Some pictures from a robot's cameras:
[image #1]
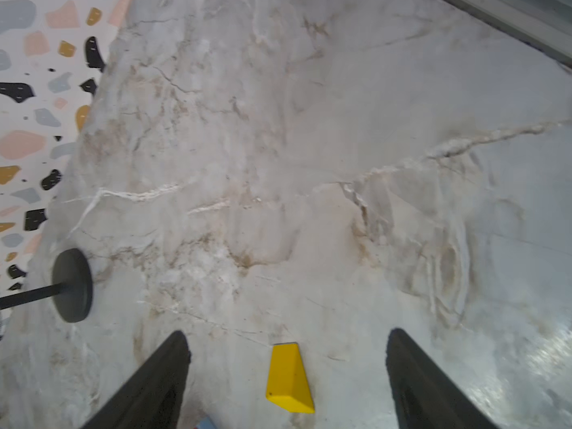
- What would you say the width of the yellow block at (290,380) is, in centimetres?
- 3.7 cm
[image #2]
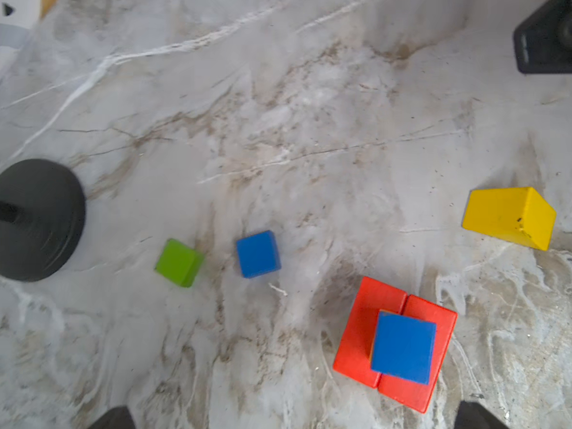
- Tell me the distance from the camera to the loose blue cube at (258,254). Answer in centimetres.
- 26.0 cm
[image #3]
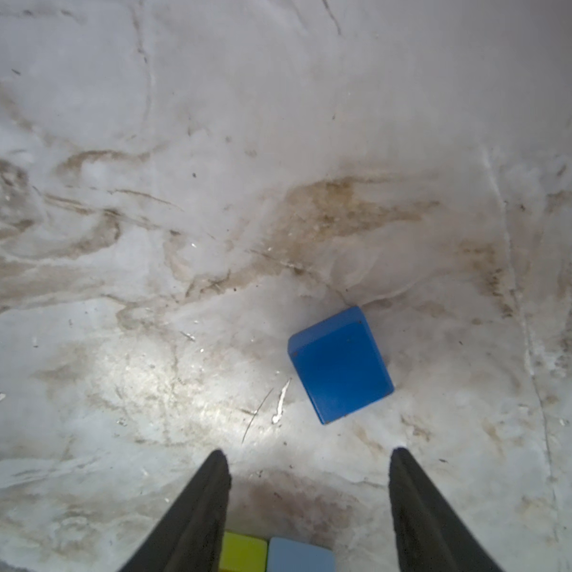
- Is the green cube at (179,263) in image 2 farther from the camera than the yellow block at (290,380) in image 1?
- yes
